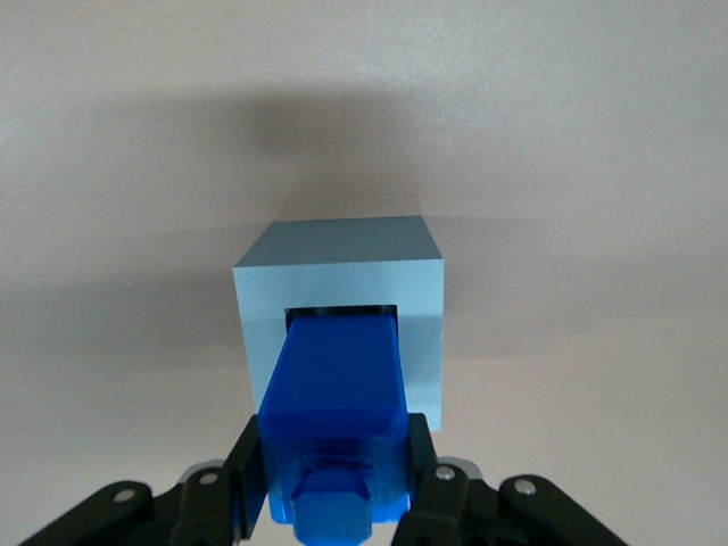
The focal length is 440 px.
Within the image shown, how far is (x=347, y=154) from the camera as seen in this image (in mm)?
251

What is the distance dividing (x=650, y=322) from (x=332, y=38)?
264 millimetres

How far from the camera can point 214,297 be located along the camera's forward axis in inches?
10.98

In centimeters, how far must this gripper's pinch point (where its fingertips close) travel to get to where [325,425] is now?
2.6

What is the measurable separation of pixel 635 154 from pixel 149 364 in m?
0.332

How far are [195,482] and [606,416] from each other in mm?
300

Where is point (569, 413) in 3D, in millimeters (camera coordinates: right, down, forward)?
(142, 99, 309)

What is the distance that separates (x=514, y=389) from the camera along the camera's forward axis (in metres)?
0.302

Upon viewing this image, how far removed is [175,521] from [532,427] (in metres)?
0.277

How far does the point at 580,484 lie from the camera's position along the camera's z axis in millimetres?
330

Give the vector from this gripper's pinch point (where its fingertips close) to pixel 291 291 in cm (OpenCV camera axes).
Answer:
(-2.4, -4.5, 3.8)

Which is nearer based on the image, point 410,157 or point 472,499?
point 472,499

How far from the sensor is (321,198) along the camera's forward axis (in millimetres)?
259

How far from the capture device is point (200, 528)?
0.276 feet

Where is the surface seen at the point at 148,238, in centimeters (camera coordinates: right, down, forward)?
(-13.5, -2.2, 26.6)

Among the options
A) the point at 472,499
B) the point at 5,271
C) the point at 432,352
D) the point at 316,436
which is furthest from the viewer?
the point at 5,271

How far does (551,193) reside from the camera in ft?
0.848

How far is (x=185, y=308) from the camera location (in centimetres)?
28.1

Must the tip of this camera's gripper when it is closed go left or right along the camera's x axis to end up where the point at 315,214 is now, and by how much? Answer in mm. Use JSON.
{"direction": "left", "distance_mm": 22}

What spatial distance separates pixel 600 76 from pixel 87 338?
1.154ft

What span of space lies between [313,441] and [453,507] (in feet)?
0.167

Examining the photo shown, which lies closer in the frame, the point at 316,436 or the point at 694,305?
the point at 316,436

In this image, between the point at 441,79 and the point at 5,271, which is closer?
the point at 441,79

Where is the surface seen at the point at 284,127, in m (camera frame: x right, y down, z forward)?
(-0.047, -0.082, 0.246)

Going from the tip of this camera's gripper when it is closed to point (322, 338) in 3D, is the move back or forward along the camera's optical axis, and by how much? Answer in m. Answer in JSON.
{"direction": "forward", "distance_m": 0.023}

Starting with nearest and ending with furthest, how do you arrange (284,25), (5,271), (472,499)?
(472,499), (284,25), (5,271)

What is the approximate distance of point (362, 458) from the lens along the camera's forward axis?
0.129 meters
